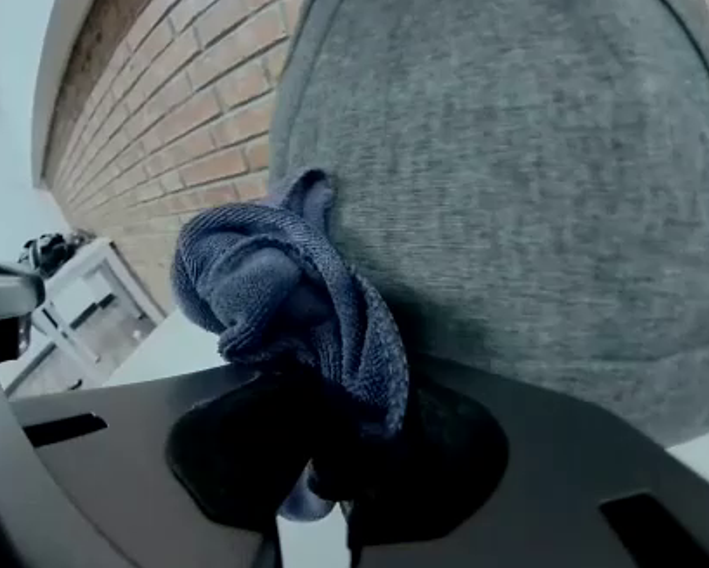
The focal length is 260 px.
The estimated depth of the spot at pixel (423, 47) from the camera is 81 millimeters.
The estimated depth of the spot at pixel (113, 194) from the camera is 771 millimeters.
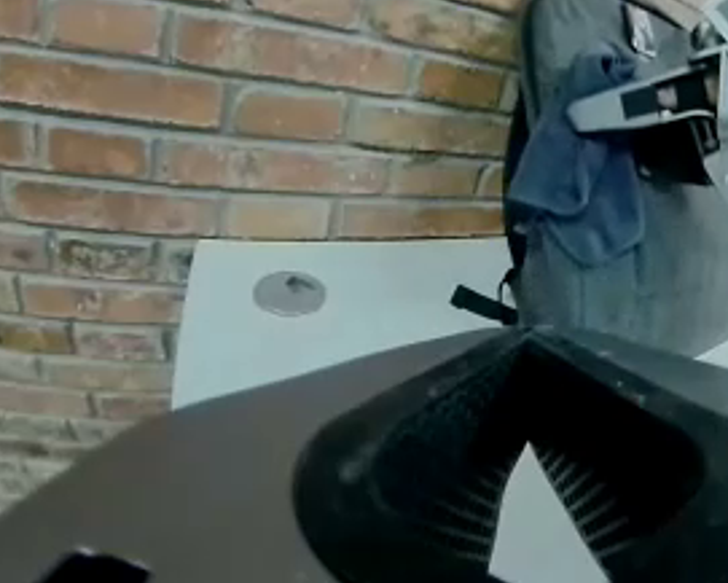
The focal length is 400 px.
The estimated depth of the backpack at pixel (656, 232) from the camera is 258 millimeters.
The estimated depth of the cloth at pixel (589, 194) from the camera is 259 millimeters.
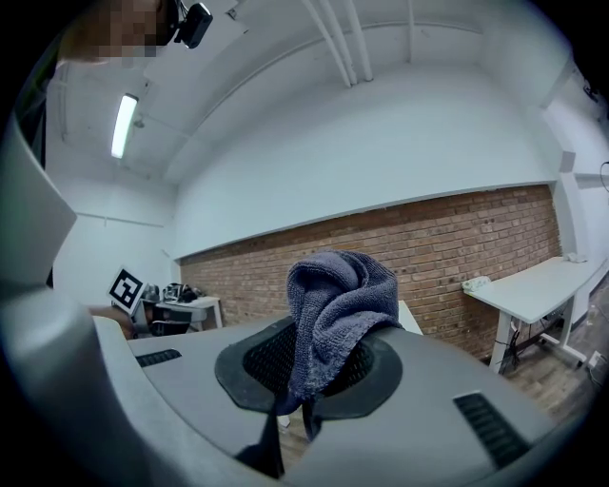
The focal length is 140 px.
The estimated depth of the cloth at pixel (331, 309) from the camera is 82 millimeters.
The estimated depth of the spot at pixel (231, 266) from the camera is 1615 millimeters.
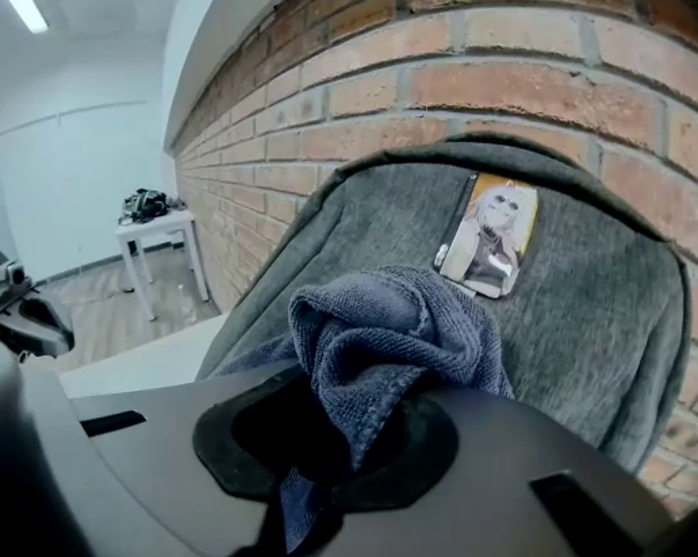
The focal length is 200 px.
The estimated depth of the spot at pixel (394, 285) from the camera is 94 millimeters.
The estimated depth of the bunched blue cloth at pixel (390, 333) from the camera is 81 millimeters.
